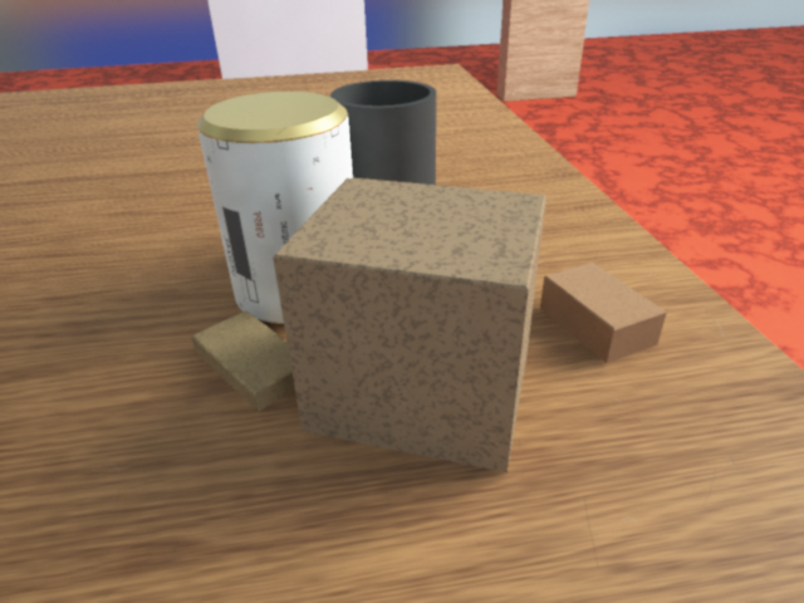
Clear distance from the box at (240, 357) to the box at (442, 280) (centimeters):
0.8
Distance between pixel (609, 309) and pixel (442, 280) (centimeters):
13.4
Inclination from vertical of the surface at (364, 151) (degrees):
0
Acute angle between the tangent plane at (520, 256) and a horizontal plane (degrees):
0
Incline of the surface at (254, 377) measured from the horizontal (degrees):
0
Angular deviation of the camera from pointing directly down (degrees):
56
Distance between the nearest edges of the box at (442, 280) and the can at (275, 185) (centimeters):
1.9
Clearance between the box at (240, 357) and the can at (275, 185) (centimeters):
0.4
